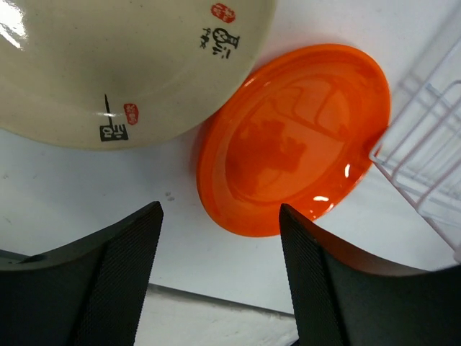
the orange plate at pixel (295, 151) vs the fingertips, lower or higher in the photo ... higher
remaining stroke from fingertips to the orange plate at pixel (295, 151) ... 6.0 centimetres
